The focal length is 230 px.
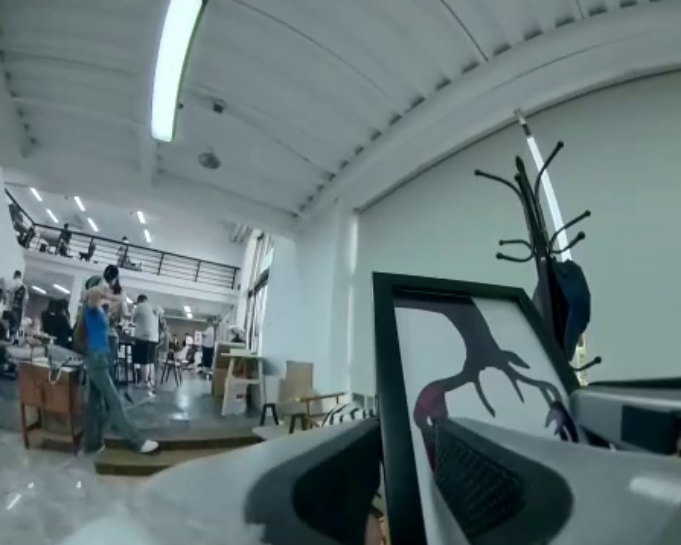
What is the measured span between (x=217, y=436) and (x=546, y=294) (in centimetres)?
280.5

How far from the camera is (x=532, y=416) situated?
0.09 meters

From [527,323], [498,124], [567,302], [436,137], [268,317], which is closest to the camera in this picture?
[527,323]

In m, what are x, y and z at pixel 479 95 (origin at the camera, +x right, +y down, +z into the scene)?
(0.801, -1.185, 1.127)

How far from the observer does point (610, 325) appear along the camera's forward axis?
518 mm

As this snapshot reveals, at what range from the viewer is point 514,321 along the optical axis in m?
0.13

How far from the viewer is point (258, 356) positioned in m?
2.66

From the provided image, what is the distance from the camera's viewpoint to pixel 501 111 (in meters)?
1.09

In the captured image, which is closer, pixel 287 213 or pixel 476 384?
pixel 476 384

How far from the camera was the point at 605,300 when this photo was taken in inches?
21.95

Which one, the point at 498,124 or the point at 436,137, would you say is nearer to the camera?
the point at 498,124

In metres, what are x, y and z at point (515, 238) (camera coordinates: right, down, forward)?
(0.902, -0.209, 0.985)

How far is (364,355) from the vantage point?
5.935 ft

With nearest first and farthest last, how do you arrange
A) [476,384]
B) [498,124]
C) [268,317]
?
[476,384]
[498,124]
[268,317]

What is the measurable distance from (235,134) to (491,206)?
84.34 inches

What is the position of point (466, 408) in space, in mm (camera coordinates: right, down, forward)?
(66, 75, 99)

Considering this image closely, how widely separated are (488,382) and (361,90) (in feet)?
6.38

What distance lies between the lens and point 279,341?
3.02m

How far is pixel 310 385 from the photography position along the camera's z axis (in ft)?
6.82

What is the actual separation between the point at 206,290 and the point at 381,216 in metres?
4.85

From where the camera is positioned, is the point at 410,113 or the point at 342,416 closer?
the point at 342,416

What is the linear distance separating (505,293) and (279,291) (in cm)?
341.3

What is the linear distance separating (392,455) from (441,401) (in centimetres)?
4.0
